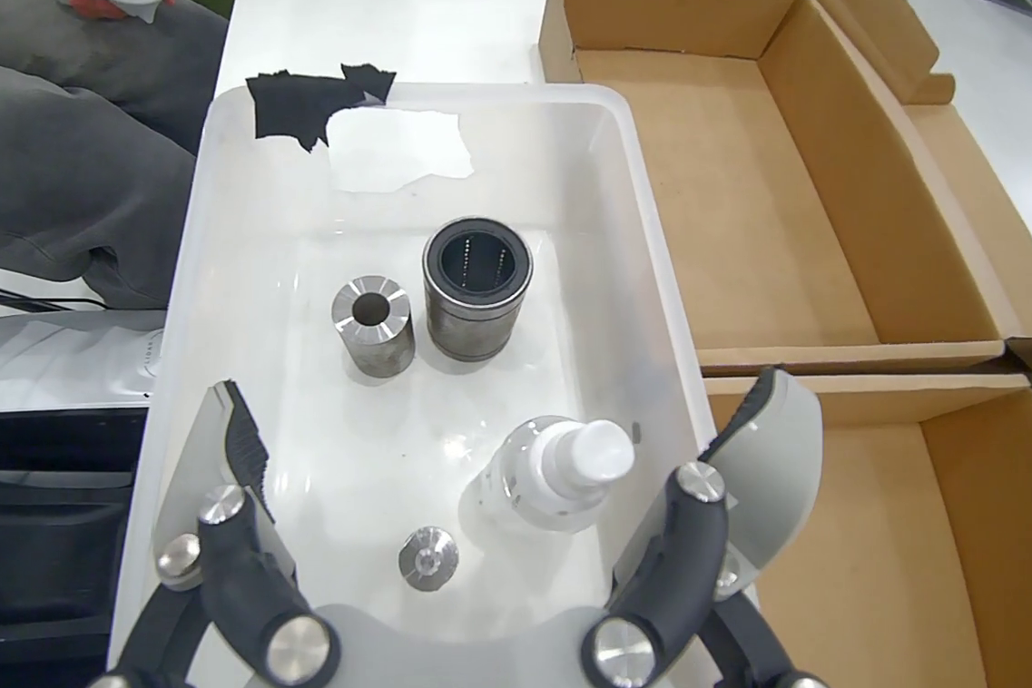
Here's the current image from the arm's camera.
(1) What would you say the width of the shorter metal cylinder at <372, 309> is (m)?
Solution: 0.035m
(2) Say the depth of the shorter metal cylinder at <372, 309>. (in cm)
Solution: 22.1cm
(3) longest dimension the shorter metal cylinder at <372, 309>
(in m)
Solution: 0.055m
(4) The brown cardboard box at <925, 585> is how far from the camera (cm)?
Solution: 22.7cm
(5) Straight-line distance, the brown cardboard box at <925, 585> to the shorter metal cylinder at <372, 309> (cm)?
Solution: 34.9cm
